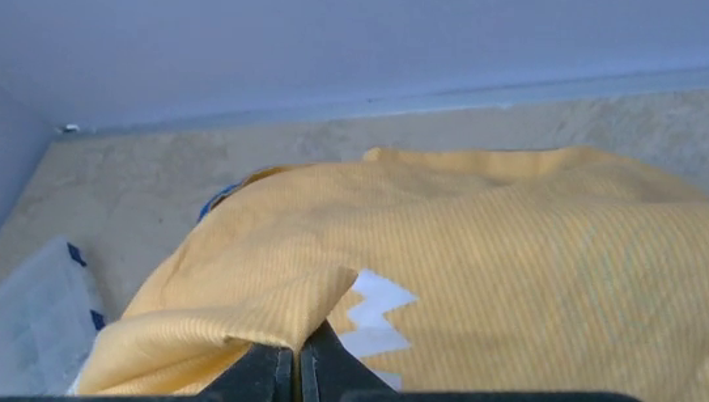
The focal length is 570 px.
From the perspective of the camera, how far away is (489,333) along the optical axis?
220 mm

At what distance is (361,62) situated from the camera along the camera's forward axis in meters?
0.598

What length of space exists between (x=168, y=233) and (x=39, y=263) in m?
0.158

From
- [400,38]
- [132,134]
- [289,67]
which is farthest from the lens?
[132,134]

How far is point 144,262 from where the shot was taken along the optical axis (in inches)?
24.62

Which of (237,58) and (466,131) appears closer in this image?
(466,131)

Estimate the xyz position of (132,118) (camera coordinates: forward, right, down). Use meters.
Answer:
(0.795, -0.320, -0.119)

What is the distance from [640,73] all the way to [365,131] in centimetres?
25.4

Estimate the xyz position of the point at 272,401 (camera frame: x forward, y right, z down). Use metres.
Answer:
(0.080, -0.012, 0.029)

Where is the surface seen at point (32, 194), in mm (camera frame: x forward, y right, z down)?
(802, -479, -10)

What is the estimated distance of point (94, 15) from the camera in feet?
2.078

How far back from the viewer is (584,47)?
20.38 inches

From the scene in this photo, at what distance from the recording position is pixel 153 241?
2.096ft

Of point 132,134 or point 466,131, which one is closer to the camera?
point 466,131

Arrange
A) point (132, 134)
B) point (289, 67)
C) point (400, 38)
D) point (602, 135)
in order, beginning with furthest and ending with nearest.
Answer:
point (132, 134)
point (289, 67)
point (400, 38)
point (602, 135)

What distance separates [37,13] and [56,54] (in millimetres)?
70

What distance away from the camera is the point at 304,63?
2.037 ft

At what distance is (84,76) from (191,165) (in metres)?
0.216

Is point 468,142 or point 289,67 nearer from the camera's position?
point 468,142

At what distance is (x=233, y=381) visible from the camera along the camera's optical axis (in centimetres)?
8.8

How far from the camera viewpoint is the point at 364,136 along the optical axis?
0.599 meters

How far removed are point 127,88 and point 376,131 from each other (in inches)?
14.47
